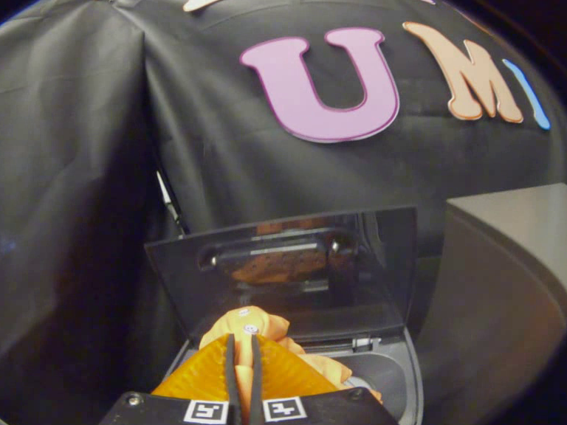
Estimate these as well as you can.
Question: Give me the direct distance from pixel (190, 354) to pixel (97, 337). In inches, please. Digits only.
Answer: 6.2

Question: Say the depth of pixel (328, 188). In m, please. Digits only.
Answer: 0.517

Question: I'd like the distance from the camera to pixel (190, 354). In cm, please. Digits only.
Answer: 30.7

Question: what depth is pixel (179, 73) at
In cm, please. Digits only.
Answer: 42.7

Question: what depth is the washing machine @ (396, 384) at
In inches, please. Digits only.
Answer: 8.3

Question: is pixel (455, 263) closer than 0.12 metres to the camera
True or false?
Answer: False

